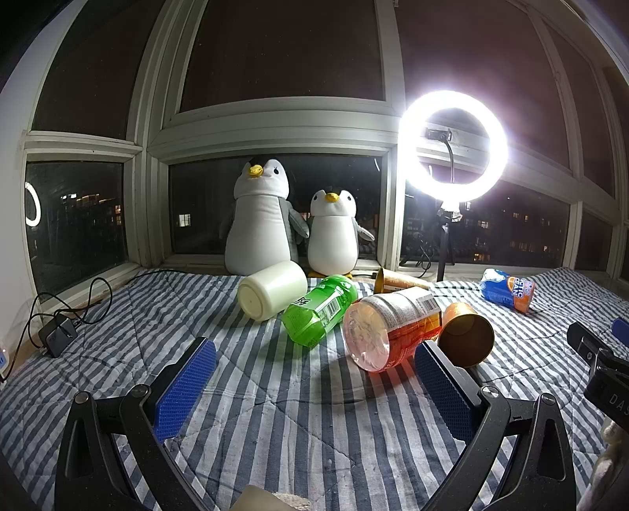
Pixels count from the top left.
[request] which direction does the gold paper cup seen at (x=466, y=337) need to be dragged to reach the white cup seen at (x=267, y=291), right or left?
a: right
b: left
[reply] b: left
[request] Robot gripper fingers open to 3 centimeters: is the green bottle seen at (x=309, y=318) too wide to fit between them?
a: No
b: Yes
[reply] b: Yes
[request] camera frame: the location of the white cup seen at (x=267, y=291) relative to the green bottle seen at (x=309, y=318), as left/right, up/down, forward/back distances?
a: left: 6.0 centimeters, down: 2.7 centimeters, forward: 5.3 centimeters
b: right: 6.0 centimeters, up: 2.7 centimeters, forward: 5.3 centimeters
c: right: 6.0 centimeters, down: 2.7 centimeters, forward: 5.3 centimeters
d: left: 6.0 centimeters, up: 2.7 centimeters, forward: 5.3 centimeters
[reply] d: left: 6.0 centimeters, up: 2.7 centimeters, forward: 5.3 centimeters
